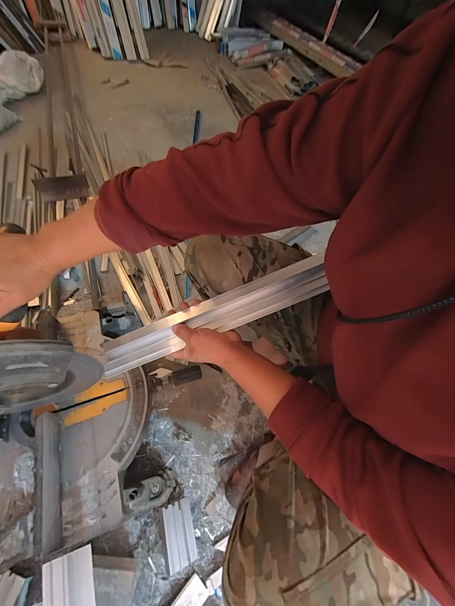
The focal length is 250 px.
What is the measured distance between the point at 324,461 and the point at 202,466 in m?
0.456

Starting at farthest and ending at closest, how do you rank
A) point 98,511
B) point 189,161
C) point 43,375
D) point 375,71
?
point 98,511
point 43,375
point 189,161
point 375,71

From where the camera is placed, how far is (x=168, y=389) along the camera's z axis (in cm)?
72.2

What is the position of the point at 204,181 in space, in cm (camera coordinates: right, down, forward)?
(-2.4, -12.5, 25.3)

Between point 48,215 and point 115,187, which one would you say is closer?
point 115,187

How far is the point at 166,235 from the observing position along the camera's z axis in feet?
1.003

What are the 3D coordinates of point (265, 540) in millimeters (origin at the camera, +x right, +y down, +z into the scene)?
(40, 249, 257)

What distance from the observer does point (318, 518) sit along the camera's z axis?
0.270 metres

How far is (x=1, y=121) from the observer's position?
1306 mm

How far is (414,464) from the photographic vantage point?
0.692 feet

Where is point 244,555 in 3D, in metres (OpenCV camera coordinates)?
(0.017, 0.259, 0.253)

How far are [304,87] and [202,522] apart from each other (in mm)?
2423

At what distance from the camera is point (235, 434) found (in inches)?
26.57

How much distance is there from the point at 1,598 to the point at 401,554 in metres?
0.713

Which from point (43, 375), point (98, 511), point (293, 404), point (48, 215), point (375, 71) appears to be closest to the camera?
point (375, 71)

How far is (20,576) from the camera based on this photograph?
475mm

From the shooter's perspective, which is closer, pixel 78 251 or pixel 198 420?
pixel 78 251

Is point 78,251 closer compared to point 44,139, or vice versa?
point 78,251

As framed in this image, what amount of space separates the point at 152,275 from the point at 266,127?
710 millimetres

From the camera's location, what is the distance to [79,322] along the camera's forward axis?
0.662 metres

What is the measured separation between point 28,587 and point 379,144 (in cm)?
88.8

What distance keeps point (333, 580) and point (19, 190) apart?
150.3 centimetres

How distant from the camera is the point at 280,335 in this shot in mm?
477
